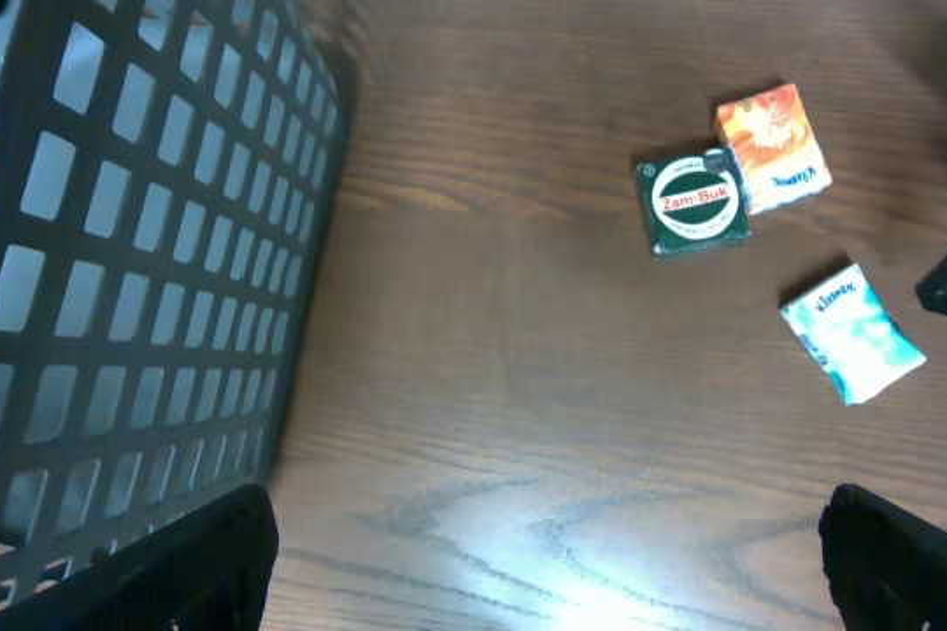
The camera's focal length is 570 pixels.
Using clock directions with 12 straight ahead, is the teal packet located at x=837, y=316 nearer 9 o'clock or 3 o'clock for someone in front of the camera facing it?
A) 9 o'clock
B) 3 o'clock
=> A) 9 o'clock
To push the teal packet located at x=837, y=316 out of the shot without it ever being centred, should the camera turn right or left?
A) right
B) left
=> B) left
